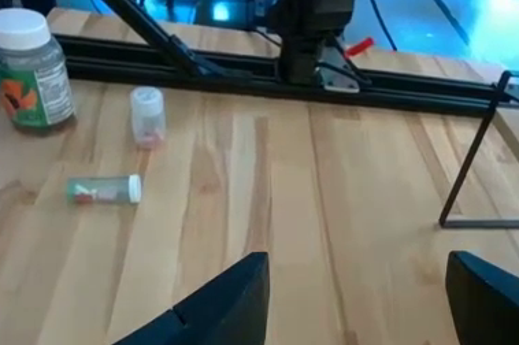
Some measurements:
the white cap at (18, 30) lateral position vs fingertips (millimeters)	left 291
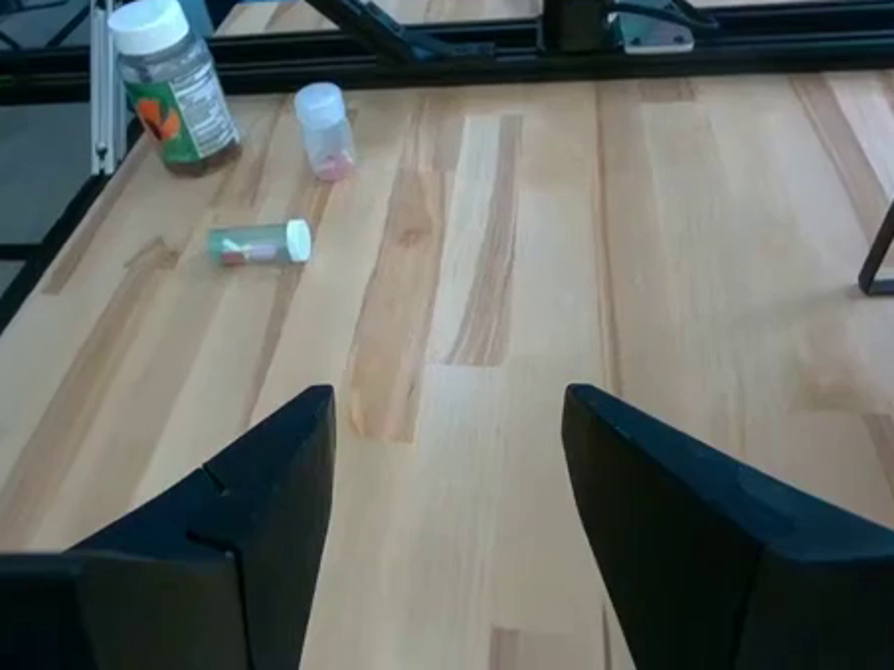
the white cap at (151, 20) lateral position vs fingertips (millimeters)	left 175
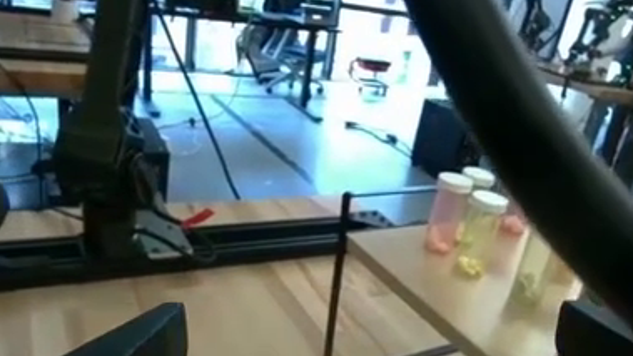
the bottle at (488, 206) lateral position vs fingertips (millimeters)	right 99
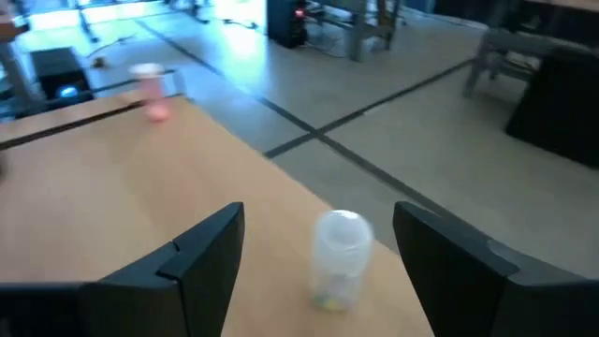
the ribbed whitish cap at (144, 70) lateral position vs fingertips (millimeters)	left 173
